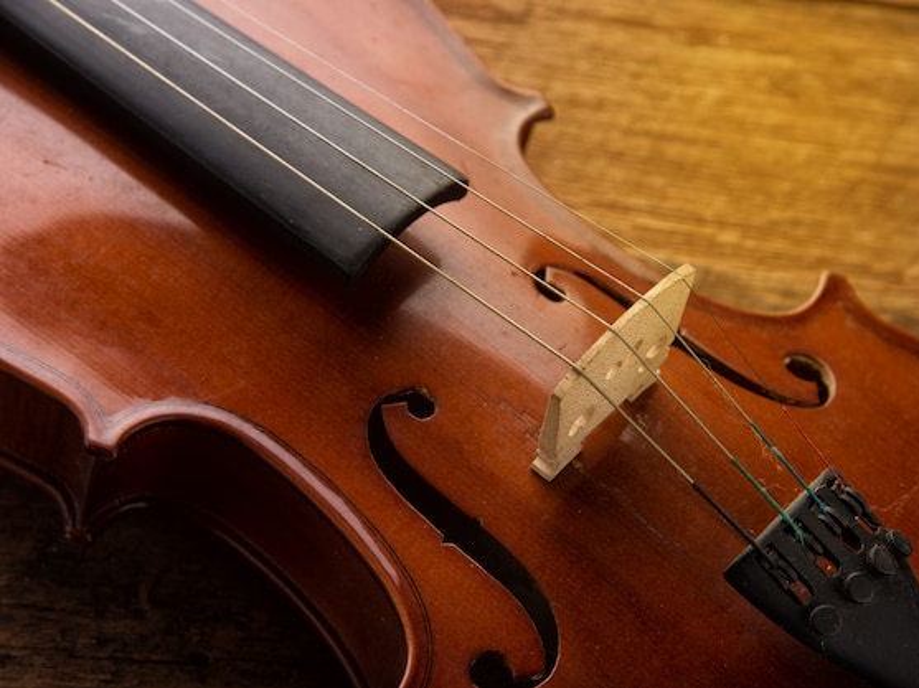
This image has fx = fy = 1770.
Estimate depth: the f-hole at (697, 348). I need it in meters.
0.315 meters.
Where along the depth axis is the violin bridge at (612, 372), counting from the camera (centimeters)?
Roughly 29.2 centimeters from the viewpoint.
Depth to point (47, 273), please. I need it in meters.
0.308 meters from the camera.
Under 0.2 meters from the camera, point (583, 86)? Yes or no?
No
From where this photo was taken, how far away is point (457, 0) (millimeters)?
412 millimeters from the camera.
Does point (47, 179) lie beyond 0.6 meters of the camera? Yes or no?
No
